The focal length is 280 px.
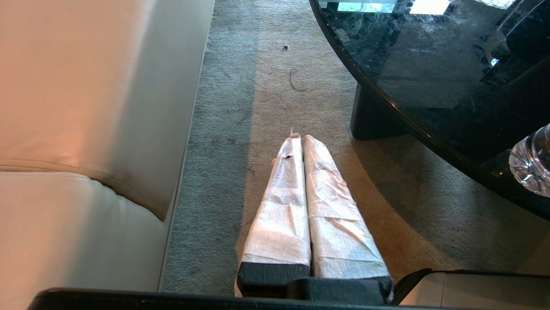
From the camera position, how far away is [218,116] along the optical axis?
0.834 meters

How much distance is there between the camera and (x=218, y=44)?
96.5cm

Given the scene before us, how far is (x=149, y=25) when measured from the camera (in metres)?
0.419

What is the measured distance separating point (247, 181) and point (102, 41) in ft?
1.504

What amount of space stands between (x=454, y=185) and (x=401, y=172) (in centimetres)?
14.1

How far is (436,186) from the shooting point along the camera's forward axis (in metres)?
0.734

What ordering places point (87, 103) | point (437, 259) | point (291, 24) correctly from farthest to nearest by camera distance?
point (291, 24), point (437, 259), point (87, 103)

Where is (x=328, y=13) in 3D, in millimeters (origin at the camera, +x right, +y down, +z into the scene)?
(76, -209, 394)

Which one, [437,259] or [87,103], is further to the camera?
[437,259]

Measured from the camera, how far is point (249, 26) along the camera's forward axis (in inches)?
39.61

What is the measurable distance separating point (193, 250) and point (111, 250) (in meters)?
0.352

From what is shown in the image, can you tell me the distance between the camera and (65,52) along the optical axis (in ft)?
1.197

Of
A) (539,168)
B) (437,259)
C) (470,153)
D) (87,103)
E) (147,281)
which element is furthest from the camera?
(437,259)

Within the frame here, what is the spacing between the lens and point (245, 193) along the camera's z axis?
2.398 ft

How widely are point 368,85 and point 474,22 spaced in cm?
19.1

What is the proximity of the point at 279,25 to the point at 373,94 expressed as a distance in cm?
78.8

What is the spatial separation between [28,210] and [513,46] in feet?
1.974

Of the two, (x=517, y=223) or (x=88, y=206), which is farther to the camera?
(x=517, y=223)

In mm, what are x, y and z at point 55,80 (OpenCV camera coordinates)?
(-277, -101, 348)

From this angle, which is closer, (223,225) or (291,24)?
(223,225)

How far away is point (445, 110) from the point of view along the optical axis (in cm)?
31.7

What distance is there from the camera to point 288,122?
82.4cm

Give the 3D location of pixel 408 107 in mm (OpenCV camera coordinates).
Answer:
(155, -61, 320)
